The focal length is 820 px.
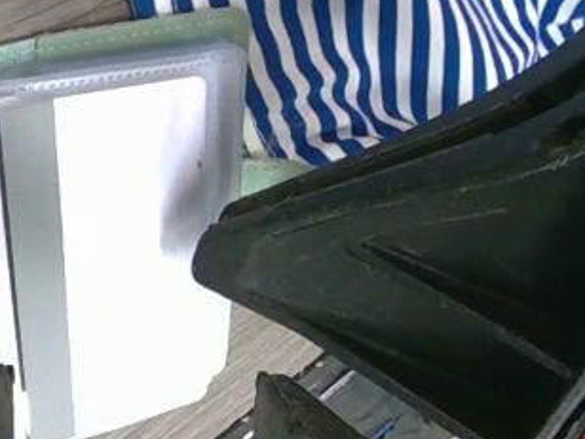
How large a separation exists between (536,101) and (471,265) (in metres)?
0.036

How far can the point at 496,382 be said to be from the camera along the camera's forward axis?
17.5cm

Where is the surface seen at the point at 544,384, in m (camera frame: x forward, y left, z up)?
(0.166, -0.047, -0.032)

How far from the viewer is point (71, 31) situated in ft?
0.563

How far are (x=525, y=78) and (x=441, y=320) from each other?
0.052 m

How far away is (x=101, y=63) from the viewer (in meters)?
0.170

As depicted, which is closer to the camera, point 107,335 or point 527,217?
point 527,217

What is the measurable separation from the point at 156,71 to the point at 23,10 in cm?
3.0

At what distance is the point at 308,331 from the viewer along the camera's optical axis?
7.11 inches

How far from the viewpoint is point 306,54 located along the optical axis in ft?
0.743

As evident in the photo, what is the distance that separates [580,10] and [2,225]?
21.7 centimetres

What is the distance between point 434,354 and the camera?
0.178m

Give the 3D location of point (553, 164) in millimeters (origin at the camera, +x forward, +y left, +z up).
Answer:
(148, -43, 9)

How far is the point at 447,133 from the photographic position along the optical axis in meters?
0.179

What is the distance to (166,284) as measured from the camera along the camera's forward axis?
0.201 meters

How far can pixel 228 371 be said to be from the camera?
259 mm

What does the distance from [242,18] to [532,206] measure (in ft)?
0.275

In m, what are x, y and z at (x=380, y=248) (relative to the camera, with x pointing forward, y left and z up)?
(0.171, -0.017, -0.006)

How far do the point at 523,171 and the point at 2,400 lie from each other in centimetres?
9.7

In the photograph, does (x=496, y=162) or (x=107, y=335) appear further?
(x=107, y=335)
